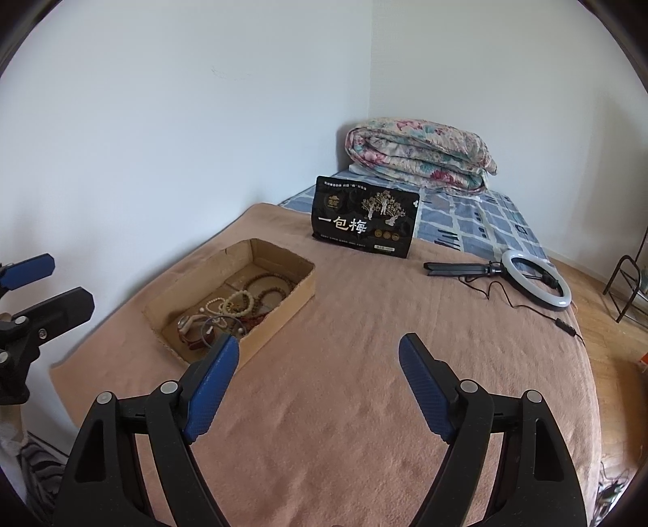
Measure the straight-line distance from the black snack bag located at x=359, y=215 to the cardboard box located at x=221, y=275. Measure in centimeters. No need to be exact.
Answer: 32
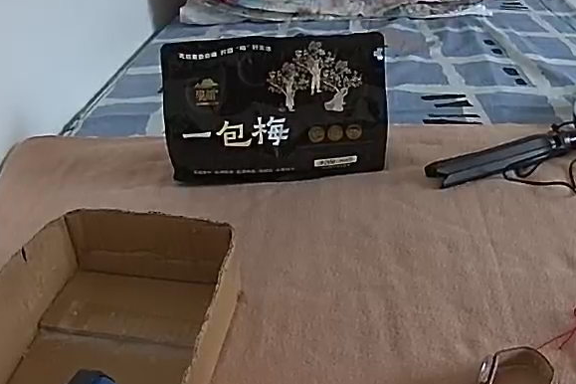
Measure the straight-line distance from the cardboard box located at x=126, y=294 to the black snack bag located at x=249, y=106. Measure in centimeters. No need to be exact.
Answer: 24
